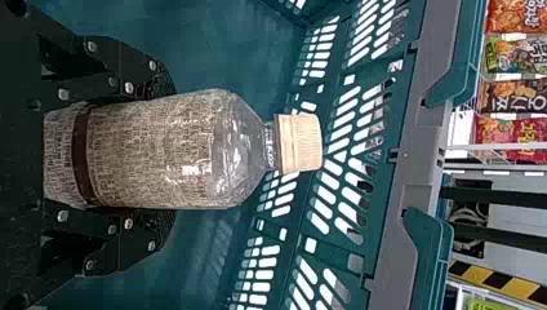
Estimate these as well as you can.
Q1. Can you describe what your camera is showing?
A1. A clear bottle with a printed wrap and a beige cap is held in my black gripper in front of a teal plastic crate, with colorful snack packets on a rack in the background.

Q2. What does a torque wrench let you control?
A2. How tightly a bolt is turned

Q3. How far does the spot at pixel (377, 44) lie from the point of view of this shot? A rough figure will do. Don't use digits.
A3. Twenty-seven centimetres

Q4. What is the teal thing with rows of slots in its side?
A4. It's a plastic crate with slotted walls.

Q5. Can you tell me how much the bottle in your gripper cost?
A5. I can't tell what the bottle cost just from looking at it.

